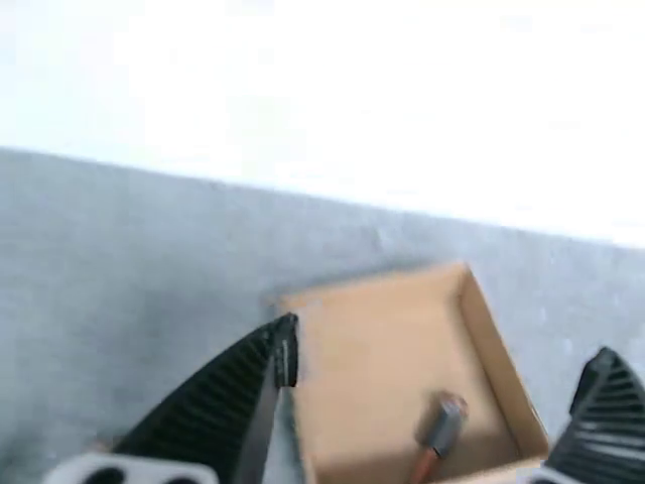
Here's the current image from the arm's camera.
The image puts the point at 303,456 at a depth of 31.8 cm.
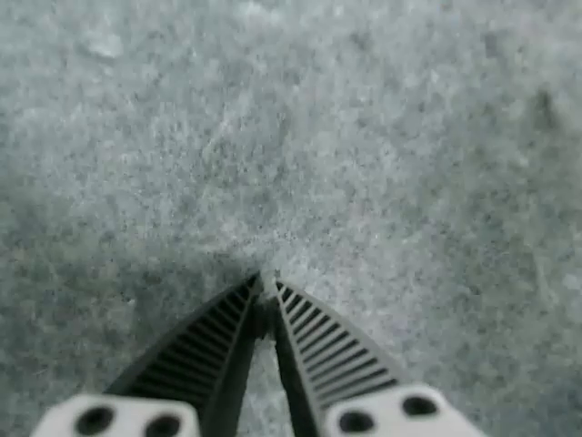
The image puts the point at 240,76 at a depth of 16.2 cm.
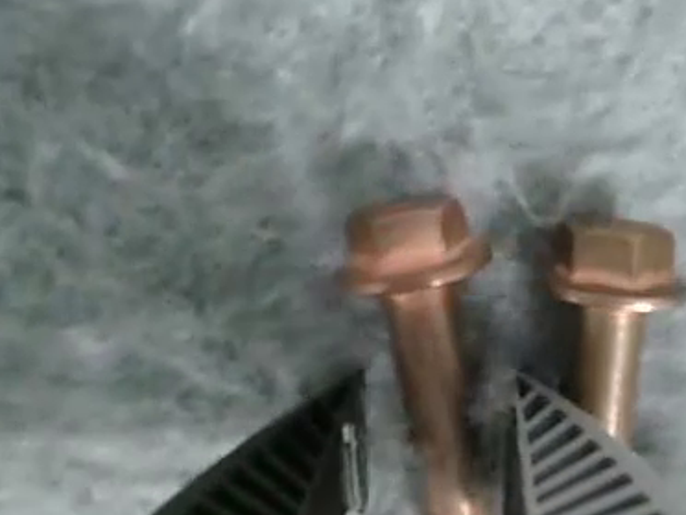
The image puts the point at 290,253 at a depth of 11.7 cm.
